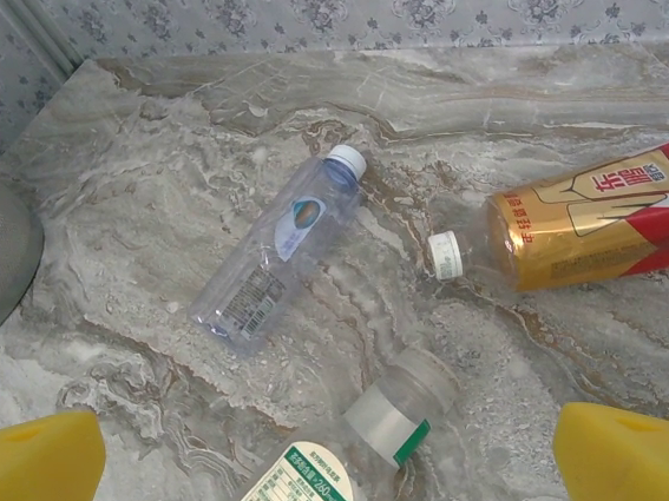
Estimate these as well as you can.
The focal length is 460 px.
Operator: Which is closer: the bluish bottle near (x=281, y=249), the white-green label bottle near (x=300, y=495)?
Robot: the white-green label bottle
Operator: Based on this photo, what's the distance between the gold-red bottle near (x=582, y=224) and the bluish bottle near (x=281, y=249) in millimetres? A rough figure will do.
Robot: approximately 189 mm
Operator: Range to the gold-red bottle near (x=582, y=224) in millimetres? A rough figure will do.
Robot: approximately 262 mm
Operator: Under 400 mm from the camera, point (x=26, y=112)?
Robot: nope
